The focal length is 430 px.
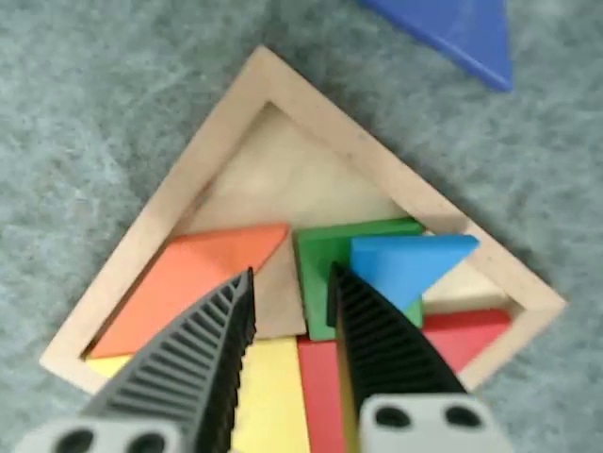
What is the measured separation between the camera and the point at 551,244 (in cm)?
12.2

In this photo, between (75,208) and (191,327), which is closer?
(191,327)

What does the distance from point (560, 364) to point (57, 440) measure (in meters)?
0.14

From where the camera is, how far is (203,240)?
118 mm

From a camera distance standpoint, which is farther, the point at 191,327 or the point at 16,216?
the point at 16,216

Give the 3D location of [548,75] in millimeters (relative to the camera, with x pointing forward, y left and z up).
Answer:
(105, -63, 36)

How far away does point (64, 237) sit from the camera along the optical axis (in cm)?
12.8

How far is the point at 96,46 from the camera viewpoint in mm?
109

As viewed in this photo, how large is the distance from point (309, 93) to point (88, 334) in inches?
3.81

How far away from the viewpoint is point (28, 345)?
0.481ft

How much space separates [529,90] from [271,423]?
123 mm

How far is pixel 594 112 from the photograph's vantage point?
0.11 m

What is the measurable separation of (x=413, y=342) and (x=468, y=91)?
63 mm

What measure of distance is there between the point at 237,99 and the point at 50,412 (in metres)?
0.14

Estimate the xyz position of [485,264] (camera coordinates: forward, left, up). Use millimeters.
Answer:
(119, -54, -12)

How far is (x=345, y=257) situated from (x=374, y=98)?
44 millimetres

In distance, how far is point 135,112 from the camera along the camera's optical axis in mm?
114

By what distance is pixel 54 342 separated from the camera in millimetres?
132

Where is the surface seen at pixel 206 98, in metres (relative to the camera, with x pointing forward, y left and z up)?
(0.112, 0.022, 0.032)

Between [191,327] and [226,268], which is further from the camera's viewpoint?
[226,268]

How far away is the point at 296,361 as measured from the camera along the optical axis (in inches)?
5.19
